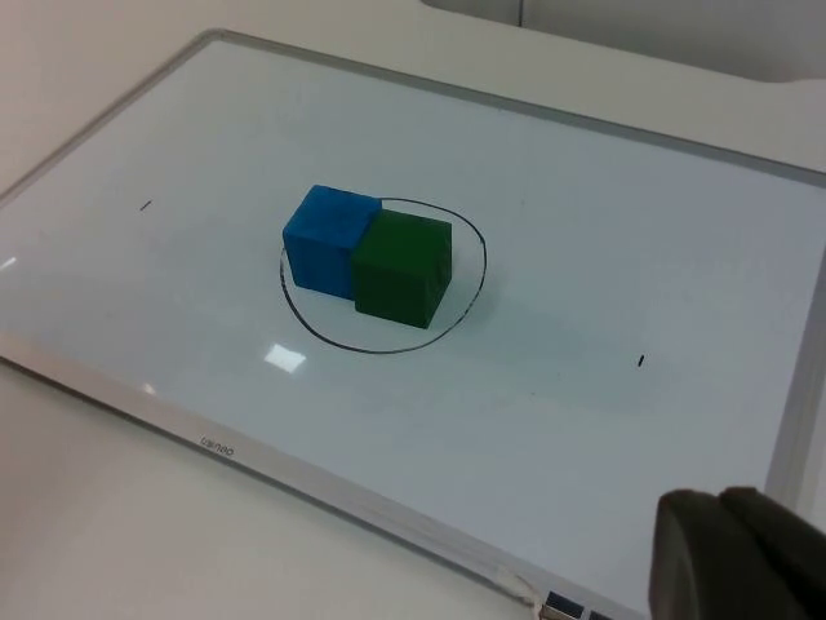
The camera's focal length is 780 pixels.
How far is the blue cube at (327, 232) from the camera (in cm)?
50.5
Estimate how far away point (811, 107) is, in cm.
63.5
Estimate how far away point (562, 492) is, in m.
0.415
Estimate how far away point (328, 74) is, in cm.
69.7
